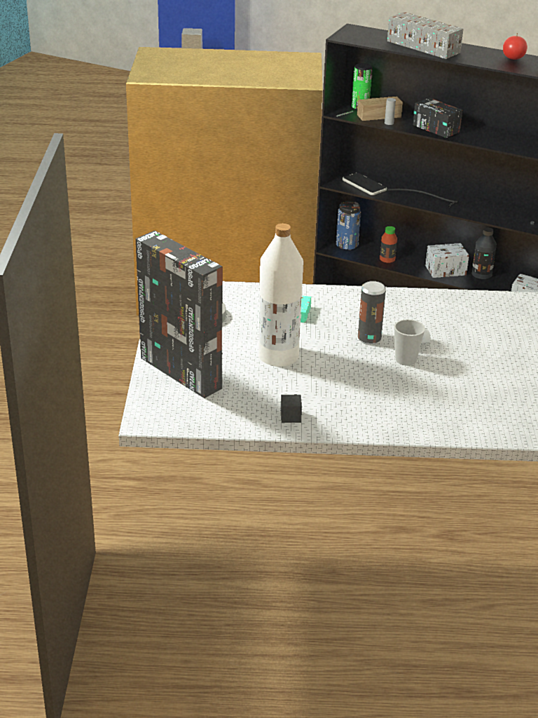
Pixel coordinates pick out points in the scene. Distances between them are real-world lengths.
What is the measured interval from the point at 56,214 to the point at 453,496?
63.06 inches

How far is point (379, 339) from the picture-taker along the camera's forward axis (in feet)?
8.49

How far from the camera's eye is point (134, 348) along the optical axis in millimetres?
4187

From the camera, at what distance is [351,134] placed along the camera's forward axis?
147.04 inches

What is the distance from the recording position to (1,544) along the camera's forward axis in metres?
3.34

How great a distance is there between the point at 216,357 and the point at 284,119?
173.8 cm

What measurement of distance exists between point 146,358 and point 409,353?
1.842ft

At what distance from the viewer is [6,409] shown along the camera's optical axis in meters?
3.87

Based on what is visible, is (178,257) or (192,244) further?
(192,244)

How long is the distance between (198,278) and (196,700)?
1182 mm

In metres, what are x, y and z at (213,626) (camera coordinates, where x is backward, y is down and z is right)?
(-3.098, 0.705, -0.147)

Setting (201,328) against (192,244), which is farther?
(192,244)

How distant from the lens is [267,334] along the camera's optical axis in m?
2.48

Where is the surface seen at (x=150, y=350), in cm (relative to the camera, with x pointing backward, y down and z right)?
(-247.9, -1.8, -24.9)

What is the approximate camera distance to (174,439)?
2.30 m

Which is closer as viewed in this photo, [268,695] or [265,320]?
[265,320]

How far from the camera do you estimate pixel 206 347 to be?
234.1 cm
